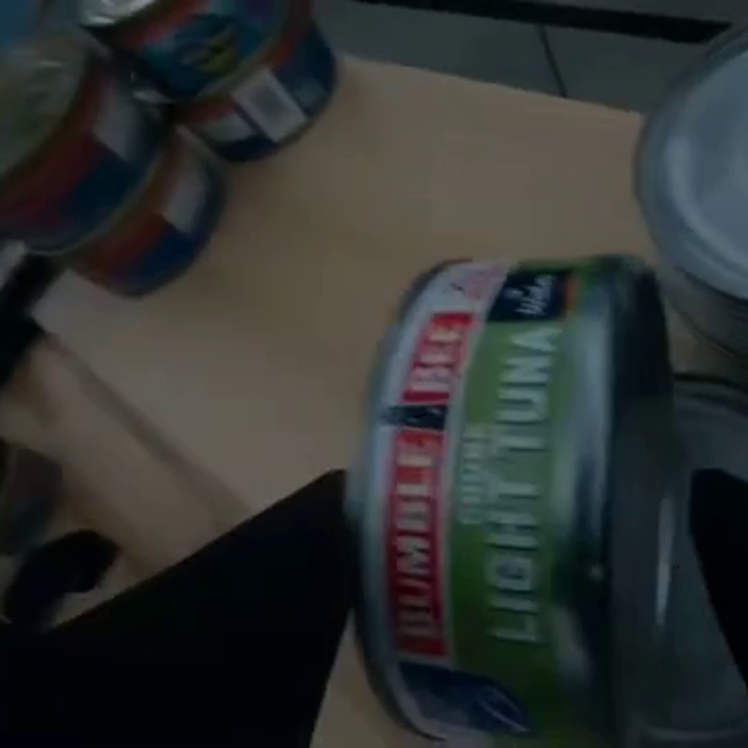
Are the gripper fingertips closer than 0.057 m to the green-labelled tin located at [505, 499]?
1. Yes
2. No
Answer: 1. Yes
